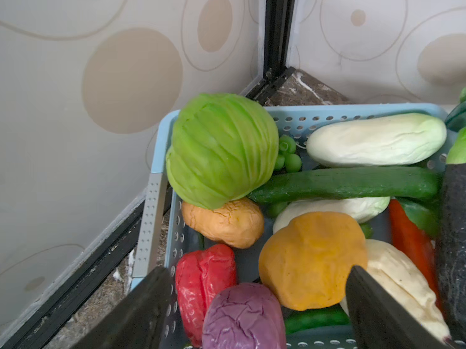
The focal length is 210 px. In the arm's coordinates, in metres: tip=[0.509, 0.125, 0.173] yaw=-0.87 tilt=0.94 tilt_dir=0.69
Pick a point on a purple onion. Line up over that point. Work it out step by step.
Purple onion: at (242, 315)
Going straight down, the gripper lands at: (252, 279)
Gap right in the picture: about -0.006 m
Gap up in the picture: about -0.018 m
Picture right, in the arm's axes = (cos(yaw), sin(yaw)) = (cos(-0.87), sin(-0.87)) = (0.645, -0.764)
Picture up, in the arm's axes = (-sin(yaw), cos(yaw)) = (0.764, 0.645)
Move = gap right * picture right + gap up * picture up = -0.006 * (0.645, -0.764) + (-0.018) * (0.764, 0.645) = (-0.018, -0.007) m
Goal = tip + move = (0.509, 0.125) + (-0.018, -0.007) = (0.491, 0.118) m
Length of the move = sqrt((-0.018)^2 + (-0.007)^2) = 0.019 m
Lined up before moving (within 0.02 m)? 0.019 < 0.02, so yes
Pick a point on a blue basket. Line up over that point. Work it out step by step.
Blue basket: at (316, 109)
Going straight down, the gripper lands at: (252, 279)
Gap right in the picture: about 0.066 m
Gap up in the picture: about 0.145 m
Picture right, in the arm's axes = (cos(yaw), sin(yaw)) = (cos(-0.87), sin(-0.87)) = (0.645, -0.764)
Picture up, in the arm's axes = (-sin(yaw), cos(yaw)) = (0.764, 0.645)
Move = gap right * picture right + gap up * picture up = 0.066 * (0.645, -0.764) + 0.145 * (0.764, 0.645) = (0.153, 0.043) m
Goal = tip + move = (0.509, 0.125) + (0.153, 0.043) = (0.662, 0.168) m
Length of the move = sqrt(0.153^2 + 0.043^2) = 0.159 m
Lined up before moving (within 0.02 m)? 0.159 >= 0.02, so no
